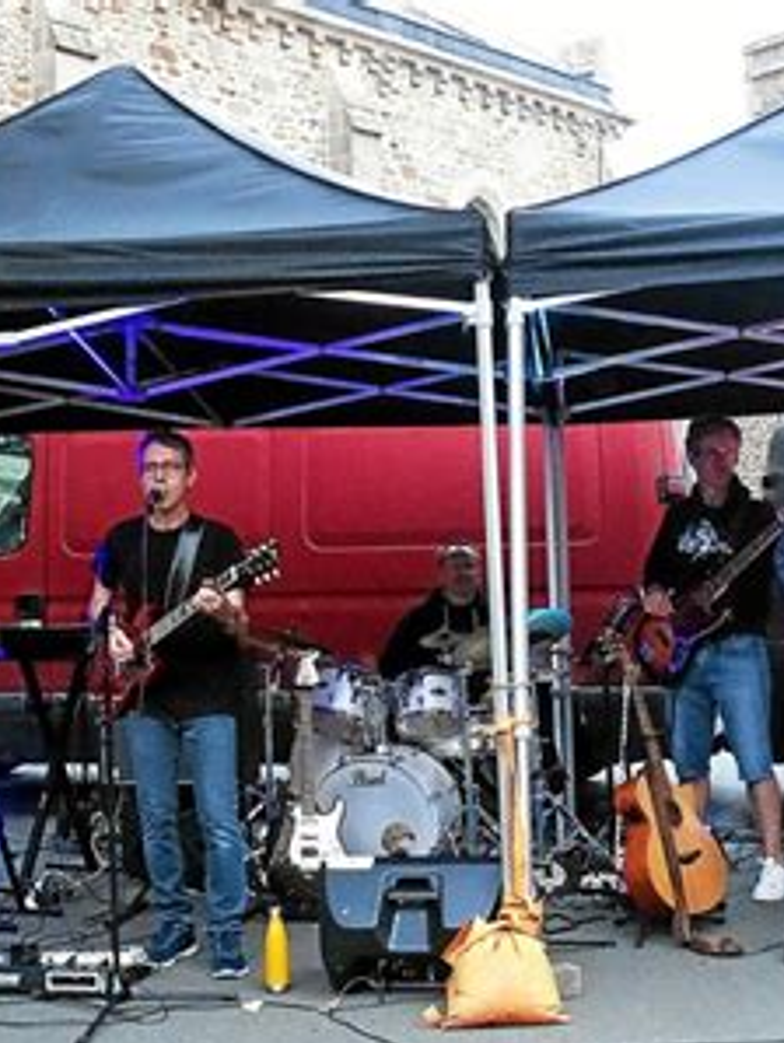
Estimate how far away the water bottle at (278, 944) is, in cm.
543.4
